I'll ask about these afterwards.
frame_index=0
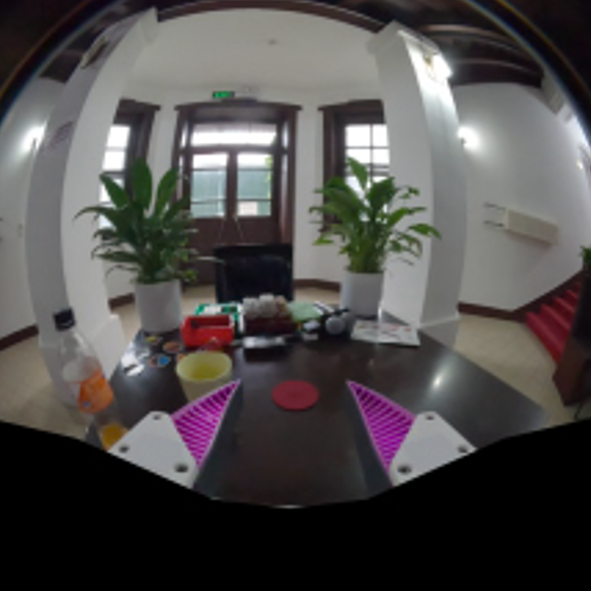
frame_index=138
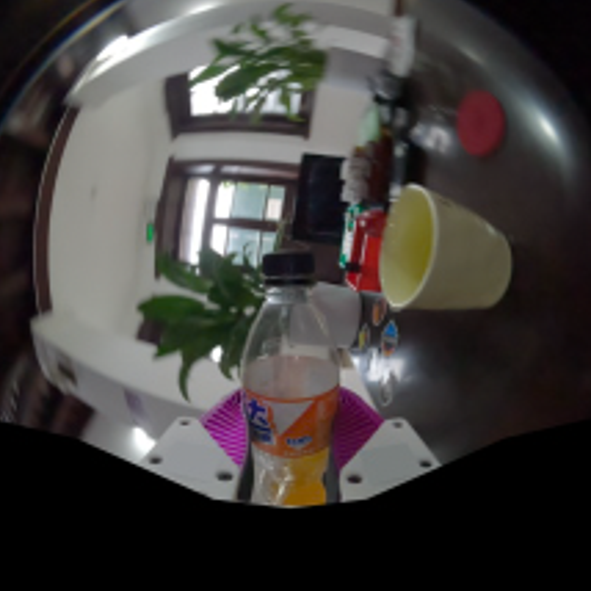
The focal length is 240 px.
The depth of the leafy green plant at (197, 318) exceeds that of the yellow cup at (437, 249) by 1.1 feet.
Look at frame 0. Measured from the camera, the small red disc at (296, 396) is 1.4 feet away.
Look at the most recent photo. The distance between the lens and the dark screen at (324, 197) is 3.1 feet.
